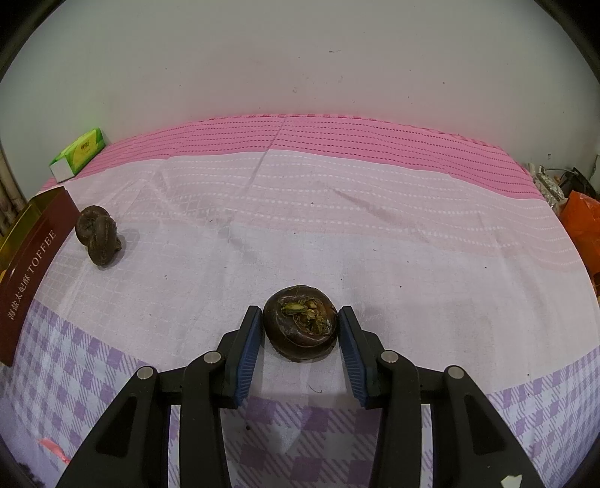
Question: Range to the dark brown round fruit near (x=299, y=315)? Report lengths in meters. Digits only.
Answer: 0.107

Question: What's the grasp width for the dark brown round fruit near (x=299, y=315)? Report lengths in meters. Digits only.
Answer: 0.036

